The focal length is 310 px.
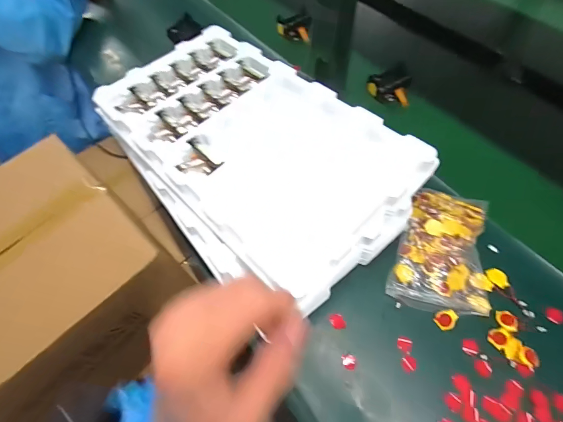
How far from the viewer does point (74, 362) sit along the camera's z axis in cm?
39.8

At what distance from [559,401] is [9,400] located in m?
0.601

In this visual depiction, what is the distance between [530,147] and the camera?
0.607 m

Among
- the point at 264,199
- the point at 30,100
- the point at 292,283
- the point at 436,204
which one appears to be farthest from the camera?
the point at 30,100

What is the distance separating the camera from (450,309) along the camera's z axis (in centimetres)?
37.5

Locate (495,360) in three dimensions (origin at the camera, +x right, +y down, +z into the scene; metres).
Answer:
(0.241, 0.168, 0.350)

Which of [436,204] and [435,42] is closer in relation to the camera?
[436,204]

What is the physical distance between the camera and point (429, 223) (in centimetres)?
41.1

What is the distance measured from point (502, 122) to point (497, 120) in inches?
0.47

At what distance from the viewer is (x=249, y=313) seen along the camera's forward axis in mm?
166

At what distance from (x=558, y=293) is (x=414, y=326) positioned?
174 millimetres

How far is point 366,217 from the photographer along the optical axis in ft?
1.127

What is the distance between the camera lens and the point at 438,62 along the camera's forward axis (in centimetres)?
75.2

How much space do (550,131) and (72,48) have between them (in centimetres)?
104.3

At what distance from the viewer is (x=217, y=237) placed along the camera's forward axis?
14.66 inches

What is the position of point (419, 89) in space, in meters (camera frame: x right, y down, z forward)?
(0.353, -0.312, 0.797)

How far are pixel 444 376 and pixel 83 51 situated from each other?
38.89 inches

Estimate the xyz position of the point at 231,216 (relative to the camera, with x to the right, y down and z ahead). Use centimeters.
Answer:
(-5.6, 0.7, 35.1)

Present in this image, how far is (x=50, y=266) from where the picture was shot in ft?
1.539

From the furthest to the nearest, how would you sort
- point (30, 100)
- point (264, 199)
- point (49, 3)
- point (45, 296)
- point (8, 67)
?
point (30, 100) > point (8, 67) > point (49, 3) > point (45, 296) > point (264, 199)

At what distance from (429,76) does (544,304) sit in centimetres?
60.1

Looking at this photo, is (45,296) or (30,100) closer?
(45,296)
